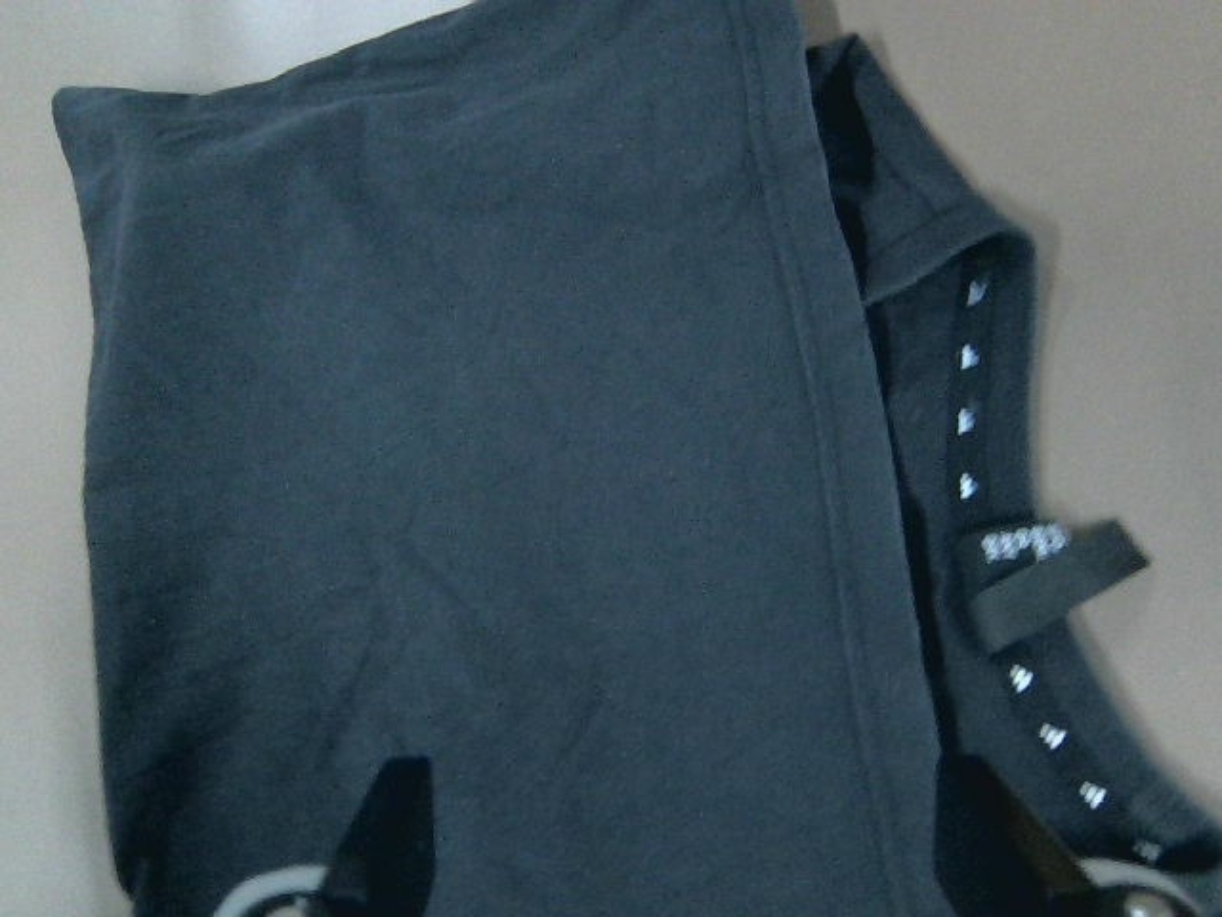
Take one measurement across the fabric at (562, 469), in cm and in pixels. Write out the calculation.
Real size: about 35.7 cm
Opposite edges: (84, 506), (1026, 434)
Size in the image = sqrt((1026 - 84)^2 + (506 - 434)^2) = 945 px
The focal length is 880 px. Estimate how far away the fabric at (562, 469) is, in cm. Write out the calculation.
Distance = focal length * real size / size in the image = 880 * 35.7 / 945 = 33.2 cm
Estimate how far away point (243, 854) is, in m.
0.328
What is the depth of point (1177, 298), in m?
0.278
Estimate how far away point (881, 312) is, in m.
0.299
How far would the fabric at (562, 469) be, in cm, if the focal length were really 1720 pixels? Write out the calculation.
Distance = focal length * real size / size in the image = 1720 * 35.7 / 945 = 65.0 cm
